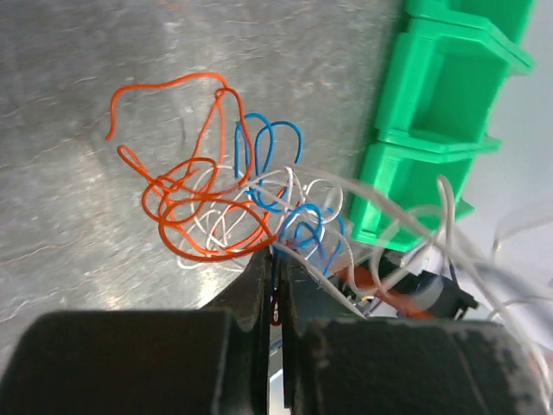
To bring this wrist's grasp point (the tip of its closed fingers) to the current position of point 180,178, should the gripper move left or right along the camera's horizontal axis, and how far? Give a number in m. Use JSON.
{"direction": "left", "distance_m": 0.069}

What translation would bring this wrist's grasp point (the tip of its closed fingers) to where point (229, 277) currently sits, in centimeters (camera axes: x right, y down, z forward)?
(-4.7, 4.5, 16.7)

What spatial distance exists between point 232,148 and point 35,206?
0.132 metres

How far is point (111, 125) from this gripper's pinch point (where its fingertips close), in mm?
123

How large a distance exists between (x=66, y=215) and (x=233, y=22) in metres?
0.158

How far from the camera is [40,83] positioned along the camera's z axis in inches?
6.33

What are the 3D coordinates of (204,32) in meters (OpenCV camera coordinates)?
(-0.048, -0.109, 0.209)

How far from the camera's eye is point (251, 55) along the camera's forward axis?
240 mm

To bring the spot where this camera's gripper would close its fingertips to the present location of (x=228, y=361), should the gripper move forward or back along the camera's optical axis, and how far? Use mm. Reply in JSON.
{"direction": "back", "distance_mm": 113}

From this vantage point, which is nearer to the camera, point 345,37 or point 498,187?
point 345,37

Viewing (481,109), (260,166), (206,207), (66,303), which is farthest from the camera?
(481,109)

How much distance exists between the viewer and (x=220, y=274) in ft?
1.004

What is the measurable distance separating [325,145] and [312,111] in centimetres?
4.6

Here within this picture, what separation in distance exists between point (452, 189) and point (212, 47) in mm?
395

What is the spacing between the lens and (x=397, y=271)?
0.533 meters

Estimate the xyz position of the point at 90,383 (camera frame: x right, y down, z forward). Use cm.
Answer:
(-1.7, 1.5, 3.0)

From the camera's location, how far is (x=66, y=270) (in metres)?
0.204

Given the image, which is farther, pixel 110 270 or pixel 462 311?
pixel 462 311

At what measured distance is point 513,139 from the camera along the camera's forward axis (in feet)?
2.082

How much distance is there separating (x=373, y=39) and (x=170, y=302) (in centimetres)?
31.0

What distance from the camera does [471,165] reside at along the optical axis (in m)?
0.464

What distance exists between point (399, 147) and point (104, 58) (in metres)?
0.289

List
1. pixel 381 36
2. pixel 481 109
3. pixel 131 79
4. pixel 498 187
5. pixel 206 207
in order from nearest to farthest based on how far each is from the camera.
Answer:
pixel 131 79 < pixel 206 207 < pixel 381 36 < pixel 481 109 < pixel 498 187

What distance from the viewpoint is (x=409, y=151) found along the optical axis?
0.362 meters

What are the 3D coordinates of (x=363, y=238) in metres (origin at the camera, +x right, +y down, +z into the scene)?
(0.097, 0.036, 0.403)

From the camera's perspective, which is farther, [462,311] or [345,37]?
[462,311]

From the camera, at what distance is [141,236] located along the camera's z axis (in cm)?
23.3
